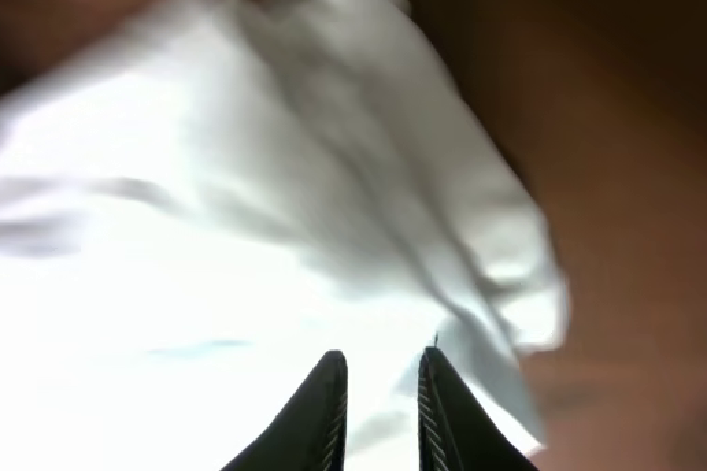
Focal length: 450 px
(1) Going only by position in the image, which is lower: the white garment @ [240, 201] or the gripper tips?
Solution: The gripper tips.
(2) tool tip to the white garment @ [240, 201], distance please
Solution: 0.115 m.
